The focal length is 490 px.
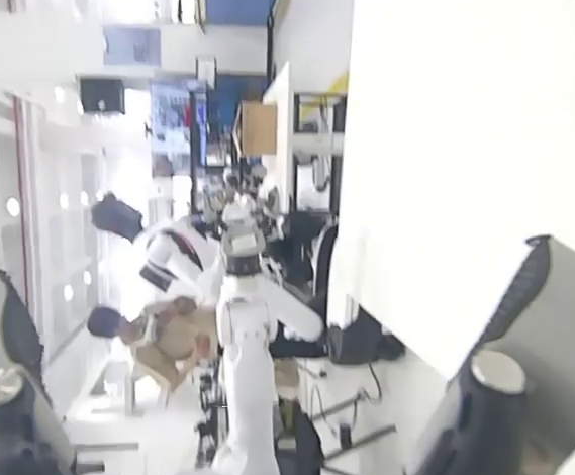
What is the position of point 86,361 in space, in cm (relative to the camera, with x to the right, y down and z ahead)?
(-256.9, 159.8, 567.4)

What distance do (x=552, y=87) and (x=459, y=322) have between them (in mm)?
235

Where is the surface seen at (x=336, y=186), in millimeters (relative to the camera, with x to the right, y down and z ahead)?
(321, -327, 2966)

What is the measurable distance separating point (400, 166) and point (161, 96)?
15.593ft

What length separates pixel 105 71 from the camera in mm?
4750

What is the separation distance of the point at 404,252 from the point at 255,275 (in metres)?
0.250

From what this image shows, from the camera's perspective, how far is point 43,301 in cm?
517.8

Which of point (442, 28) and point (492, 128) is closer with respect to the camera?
point (492, 128)

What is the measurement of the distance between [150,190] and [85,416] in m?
2.783

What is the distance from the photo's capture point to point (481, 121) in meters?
0.454

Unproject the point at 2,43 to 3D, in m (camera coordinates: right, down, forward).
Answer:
(-2.603, -1.783, 4.004)

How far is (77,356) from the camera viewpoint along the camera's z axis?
18.151ft

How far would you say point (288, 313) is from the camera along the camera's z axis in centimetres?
224.7

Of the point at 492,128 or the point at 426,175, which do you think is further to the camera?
the point at 426,175

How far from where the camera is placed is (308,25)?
12.656 feet

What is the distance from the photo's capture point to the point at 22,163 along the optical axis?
16.482 ft

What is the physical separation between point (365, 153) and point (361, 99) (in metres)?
0.101

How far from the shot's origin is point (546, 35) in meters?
0.372

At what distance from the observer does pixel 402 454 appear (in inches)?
93.29

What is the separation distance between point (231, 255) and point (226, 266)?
0.068 ft
